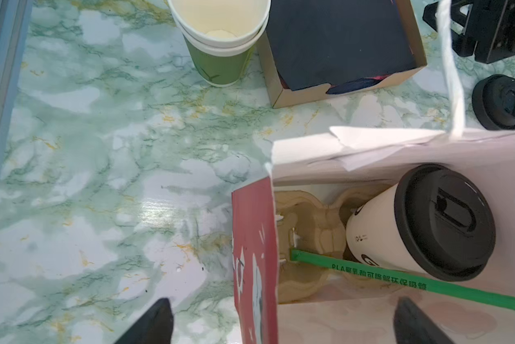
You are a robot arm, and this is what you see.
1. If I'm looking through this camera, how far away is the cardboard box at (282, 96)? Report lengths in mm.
Estimated at 328 millimetres.
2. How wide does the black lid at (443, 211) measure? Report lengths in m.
I'd put it at 0.075 metres.
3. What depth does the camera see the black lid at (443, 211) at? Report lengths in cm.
That's 21.2 centimetres.
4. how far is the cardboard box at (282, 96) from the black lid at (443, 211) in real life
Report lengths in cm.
Roughly 19.9 centimetres.
